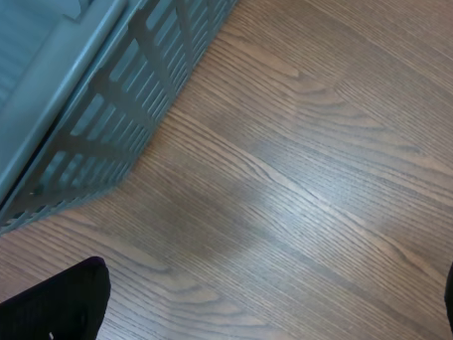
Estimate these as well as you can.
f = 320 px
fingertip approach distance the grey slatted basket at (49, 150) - 67mm
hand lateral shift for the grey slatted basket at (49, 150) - 104mm left
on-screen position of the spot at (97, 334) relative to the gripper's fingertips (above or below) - Below
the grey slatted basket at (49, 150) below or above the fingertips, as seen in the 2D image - Above
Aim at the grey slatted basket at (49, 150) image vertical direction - Up
